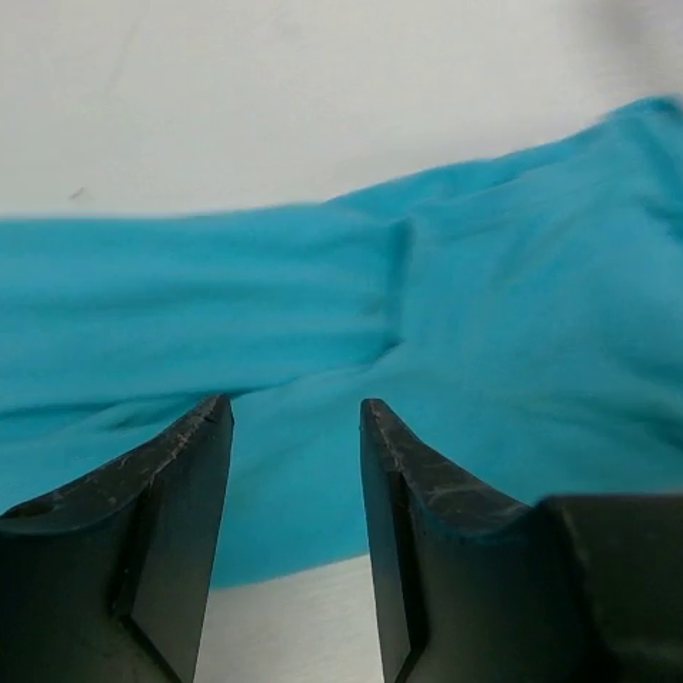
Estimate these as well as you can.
how far is the teal cloth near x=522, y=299 away from the gripper tips
(1) 42.9 centimeters (2) 19.4 centimeters (3) 28.8 centimeters (4) 13.0 centimeters
=> (2) 19.4 centimeters
